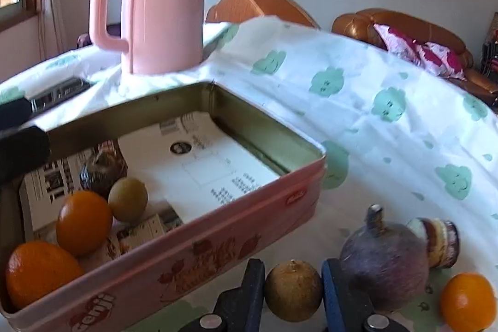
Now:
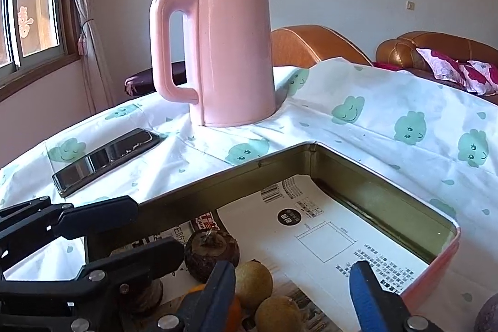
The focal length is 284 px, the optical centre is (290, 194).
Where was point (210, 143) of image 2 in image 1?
[131, 87]
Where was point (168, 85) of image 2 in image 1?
[102, 34]
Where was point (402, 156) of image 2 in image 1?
[311, 105]
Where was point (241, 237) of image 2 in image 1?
[132, 162]
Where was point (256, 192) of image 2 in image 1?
[154, 124]
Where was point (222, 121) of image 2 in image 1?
[148, 69]
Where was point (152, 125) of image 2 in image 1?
[87, 74]
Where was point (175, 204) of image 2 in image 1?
[80, 132]
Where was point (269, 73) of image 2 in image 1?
[198, 26]
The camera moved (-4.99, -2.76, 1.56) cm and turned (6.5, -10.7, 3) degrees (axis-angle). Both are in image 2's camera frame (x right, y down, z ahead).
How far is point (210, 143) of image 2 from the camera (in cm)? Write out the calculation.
In image 1: (131, 87)
Lens distortion: too large to triangulate
Estimated depth ≈ 34.0 cm
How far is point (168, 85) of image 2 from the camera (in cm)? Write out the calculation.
In image 1: (102, 34)
Lens distortion: too large to triangulate
Estimated depth ≈ 32.7 cm
